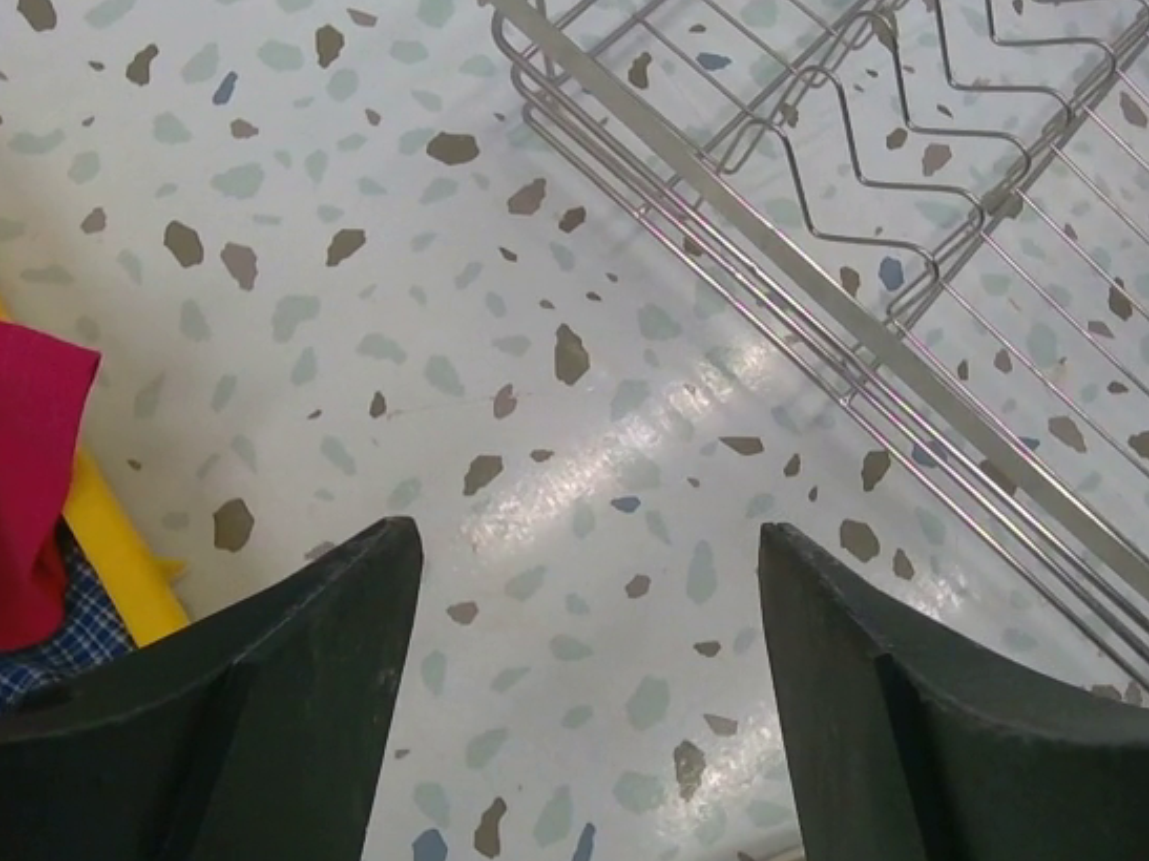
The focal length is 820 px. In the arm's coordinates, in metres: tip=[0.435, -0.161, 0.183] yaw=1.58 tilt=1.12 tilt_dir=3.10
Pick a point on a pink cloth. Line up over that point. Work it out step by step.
Pink cloth: pixel (19, 385)
Going straight down, the gripper lands at: (553, 587)
Error right in the image ≈ -0.150 m
Error up in the image ≈ 0.046 m
Image right, in the arm's axes = (cos(yaw), sin(yaw)) = (cos(1.58), sin(1.58)) = (-0.009, 1.000)
Image up, in the arm's axes = (-sin(yaw), cos(yaw)) = (-1.000, -0.009)
Move = error right * image right + error up * image up = -0.150 * (-0.009, 1.000) + 0.046 * (-1.000, -0.009) = (-0.045, -0.150) m
Target = tip + move = (0.435, -0.161) + (-0.045, -0.150) = (0.390, -0.311) m
Length of the move = sqrt((-0.045)^2 + (-0.150)^2) = 0.157 m
Lined up to begin with (within 0.02 m)? 0.157 >= 0.02, so no
